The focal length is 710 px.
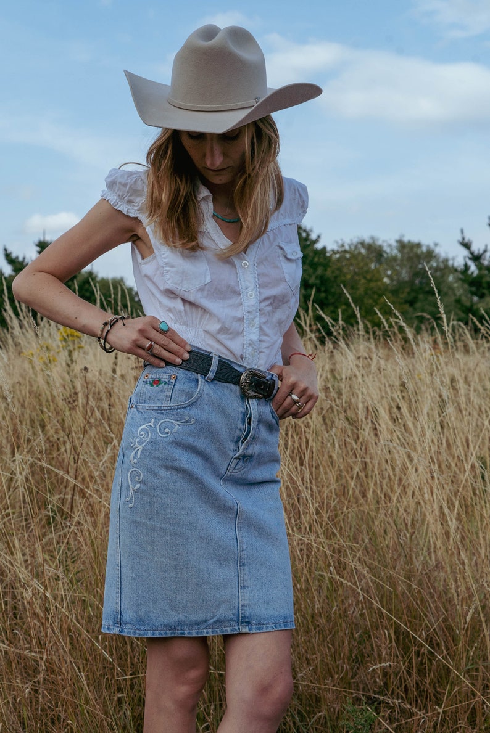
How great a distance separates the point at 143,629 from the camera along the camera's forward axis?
1.66 m

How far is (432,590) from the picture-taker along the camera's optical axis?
2.54 m

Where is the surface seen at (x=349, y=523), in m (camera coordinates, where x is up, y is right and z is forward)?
(-0.68, 0.45, 3.06)

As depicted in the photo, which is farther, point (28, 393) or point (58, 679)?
point (28, 393)

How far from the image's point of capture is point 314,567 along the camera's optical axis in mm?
2664

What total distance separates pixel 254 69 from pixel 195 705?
1643mm

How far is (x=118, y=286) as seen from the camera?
191 inches

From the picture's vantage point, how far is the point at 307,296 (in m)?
11.0

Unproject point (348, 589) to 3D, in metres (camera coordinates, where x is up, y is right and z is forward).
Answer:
(-0.84, 0.39, 2.68)

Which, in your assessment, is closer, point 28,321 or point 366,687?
point 366,687

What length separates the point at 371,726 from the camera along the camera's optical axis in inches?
89.6

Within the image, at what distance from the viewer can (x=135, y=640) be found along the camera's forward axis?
2.49 metres

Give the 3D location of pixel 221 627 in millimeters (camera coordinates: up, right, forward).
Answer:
(-606, -55, 1640)

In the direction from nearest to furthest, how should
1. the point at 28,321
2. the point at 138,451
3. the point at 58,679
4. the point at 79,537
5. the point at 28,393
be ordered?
the point at 138,451
the point at 58,679
the point at 79,537
the point at 28,393
the point at 28,321

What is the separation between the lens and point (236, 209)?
191cm

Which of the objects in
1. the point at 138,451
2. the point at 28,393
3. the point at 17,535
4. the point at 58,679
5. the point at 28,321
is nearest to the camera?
the point at 138,451

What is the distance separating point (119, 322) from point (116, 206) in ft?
0.99

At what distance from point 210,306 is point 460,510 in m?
1.78

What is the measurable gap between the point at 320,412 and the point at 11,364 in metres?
2.87

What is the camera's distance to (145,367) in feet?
5.95

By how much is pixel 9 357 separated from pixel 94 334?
4.63 metres

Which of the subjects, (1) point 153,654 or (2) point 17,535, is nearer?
(1) point 153,654

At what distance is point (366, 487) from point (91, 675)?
1.45 m
